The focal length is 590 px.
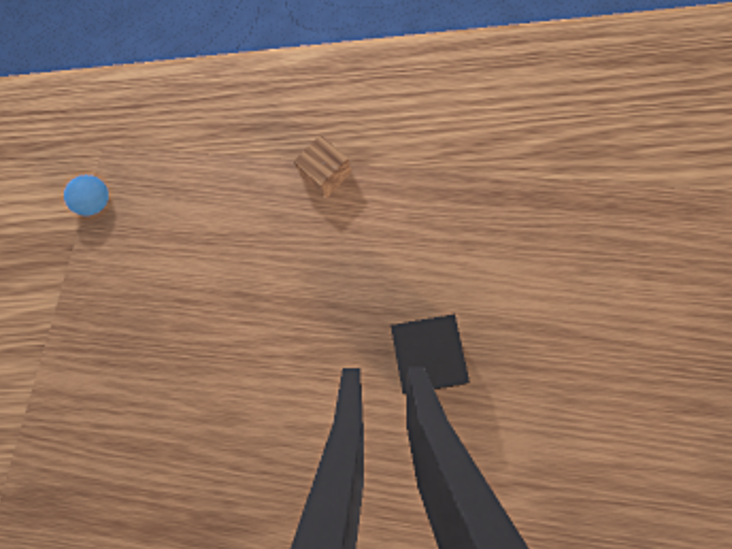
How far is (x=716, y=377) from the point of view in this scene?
0.393 metres

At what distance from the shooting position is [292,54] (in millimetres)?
468

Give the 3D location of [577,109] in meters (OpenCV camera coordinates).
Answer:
(0.160, -0.126, 0.438)

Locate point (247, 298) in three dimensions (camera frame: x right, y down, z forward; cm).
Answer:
(-8.4, 1.5, 42.8)

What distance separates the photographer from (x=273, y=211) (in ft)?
1.442

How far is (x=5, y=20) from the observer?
161.9cm

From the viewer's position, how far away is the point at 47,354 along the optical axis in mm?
431

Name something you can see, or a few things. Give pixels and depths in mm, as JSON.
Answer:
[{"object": "ball", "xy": [86, 194], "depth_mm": 424}, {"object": "cube", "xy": [430, 352], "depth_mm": 370}, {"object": "block", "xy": [322, 167], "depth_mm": 414}]

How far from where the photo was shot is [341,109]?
0.454m

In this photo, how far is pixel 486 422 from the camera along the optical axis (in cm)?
39.9

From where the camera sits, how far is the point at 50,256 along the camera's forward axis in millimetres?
448
